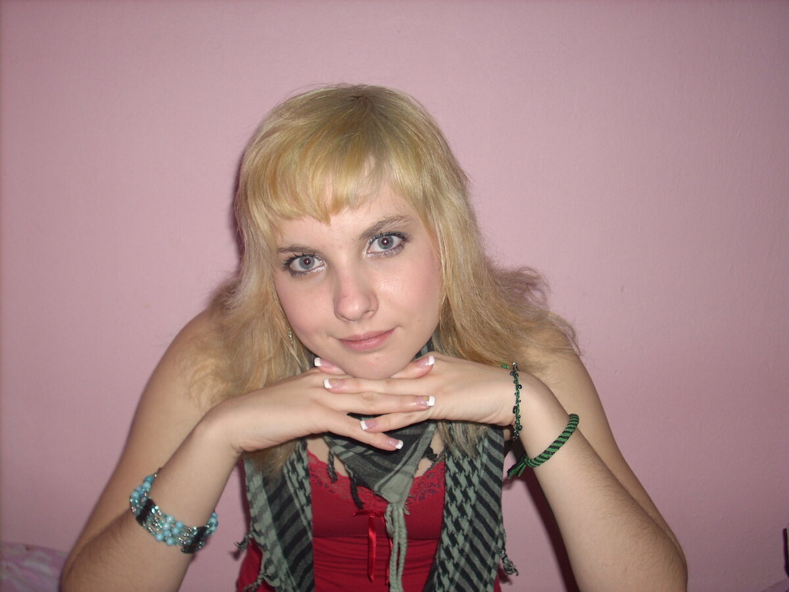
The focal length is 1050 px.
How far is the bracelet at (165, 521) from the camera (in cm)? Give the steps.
Endpoints: (133, 490), (207, 542)
Actual size: about 7.1 cm
Size in pixels = sqrt((207 - 133)^2 + (542 - 490)^2) = 90 px
Depth = focal length * actual size / size in pixels = 1050 * 7.1 / 90 = 82.8 cm
